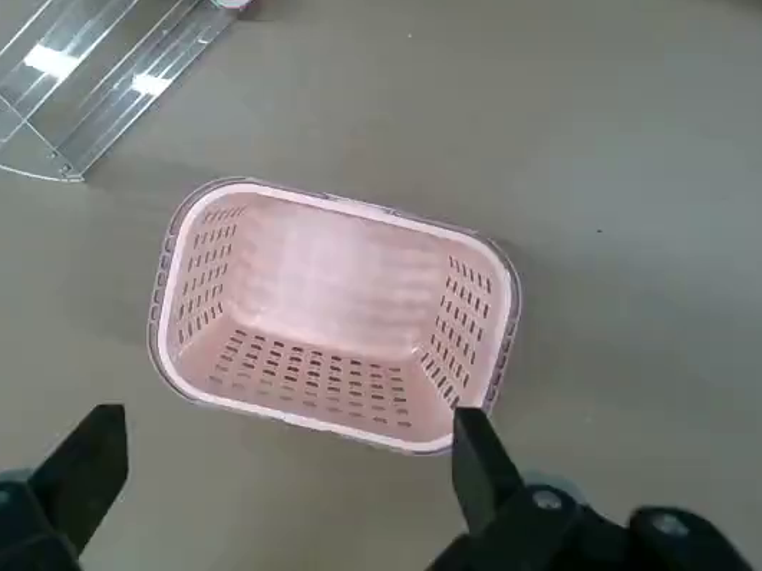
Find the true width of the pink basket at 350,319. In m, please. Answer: 0.200 metres
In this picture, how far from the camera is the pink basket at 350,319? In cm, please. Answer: 63.7 centimetres
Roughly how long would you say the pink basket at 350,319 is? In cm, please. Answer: 29.7 centimetres
